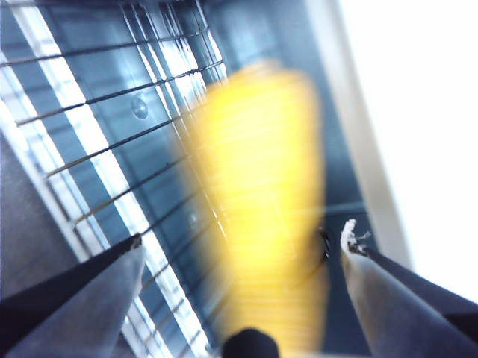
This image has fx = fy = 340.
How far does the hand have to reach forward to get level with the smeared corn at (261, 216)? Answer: 10.1 centimeters
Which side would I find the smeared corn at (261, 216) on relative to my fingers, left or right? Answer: right
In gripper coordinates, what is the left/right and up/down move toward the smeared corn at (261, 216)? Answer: 1.2 centimeters right, 4.1 centimeters down
